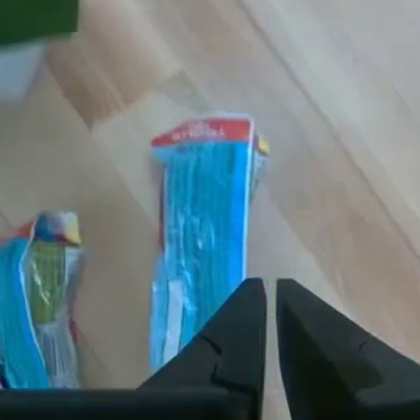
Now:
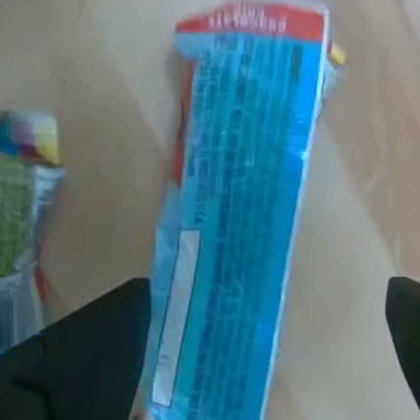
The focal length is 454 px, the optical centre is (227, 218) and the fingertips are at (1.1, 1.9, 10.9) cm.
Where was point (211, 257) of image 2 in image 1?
[193, 298]
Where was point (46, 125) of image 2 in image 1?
[70, 219]
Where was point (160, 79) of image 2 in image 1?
[148, 181]
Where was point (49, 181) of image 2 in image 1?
[74, 256]
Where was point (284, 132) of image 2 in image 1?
[228, 205]
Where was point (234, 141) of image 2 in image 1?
[195, 215]
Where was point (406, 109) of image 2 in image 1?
[330, 178]
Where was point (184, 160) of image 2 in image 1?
[164, 233]
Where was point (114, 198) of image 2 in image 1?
[122, 265]
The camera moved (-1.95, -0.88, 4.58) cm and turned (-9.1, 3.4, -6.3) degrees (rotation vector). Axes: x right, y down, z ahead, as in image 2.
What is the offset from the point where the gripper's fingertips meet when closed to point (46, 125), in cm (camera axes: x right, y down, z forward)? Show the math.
In image 1: (70, 219)
Lens distortion: small
Corrected for the turn = (70, 219) rotated by (9.1, -3.4, 6.3) degrees = (41, 126)
Parallax in x = 41 − 46 = -5 px, too small to triangulate
Depth by eye ≈ 10.5 cm
Right of the camera = (x − centre x) × depth / focal length = (46 − 227) × 10.5 / 454 = -4.2 cm
Down from the camera = (y − centre y) × depth / focal length = (125 − 218) × 10.5 / 454 = -2.2 cm
From the fingertips = (right, down, depth) − fingertips = (-4.2, -2.2, 10.5) − (1.1, 1.9, 10.9) = (-5.3, -4.1, -0.4) cm
Is that point where the fingertips would close? no
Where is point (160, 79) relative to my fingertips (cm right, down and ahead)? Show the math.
In image 1: (148, 181)
Lens distortion: small
Corrected for the turn = (148, 181) rotated by (9.1, -3.4, 6.3) degrees = (126, 96)
Parallax in x = 126 − 160 = -34 px
Pixels from centre = 126 − 227 = -101 px
Depth = (focal length × move right − pixels from centre × move ahead) / parallax = (454 × (-1.95) − (-101) × 4.58) / (-34) = (-885.3 − (-462.58)) / (-34) = -422.72 / (-34) = 12.4 cm
Right of the camera = (x − centre x) × depth / focal length = (160 − 227) × 12.4 / 454 = -1.8 cm
Down from the camera = (y − centre y) × depth / focal length = (79 − 218) × 12.4 / 454 = -3.8 cm
From the fingertips = (right, down, depth) − fingertips = (-1.8, -3.8, 12.4) − (1.1, 1.9, 10.9) = (-2.9, -5.7, 1.5) cm
Is that point where the fingertips would close? no
